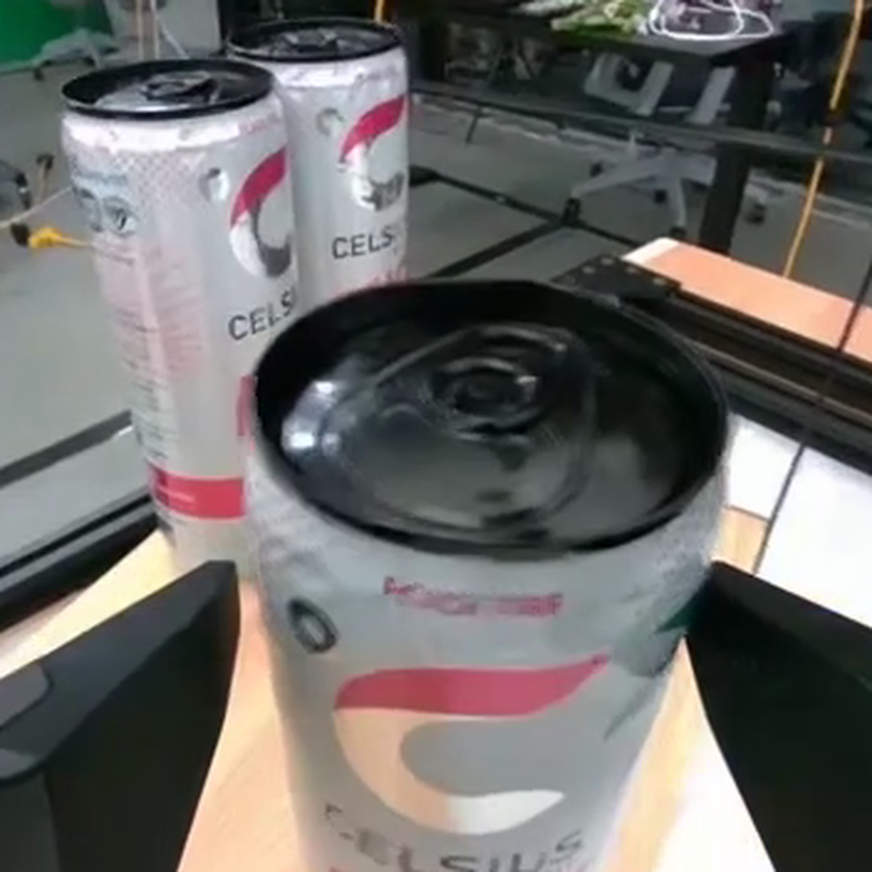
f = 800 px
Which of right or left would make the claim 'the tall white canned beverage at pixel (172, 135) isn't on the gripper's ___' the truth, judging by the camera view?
Right

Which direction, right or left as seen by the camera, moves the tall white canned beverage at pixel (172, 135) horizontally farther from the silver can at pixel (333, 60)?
Left

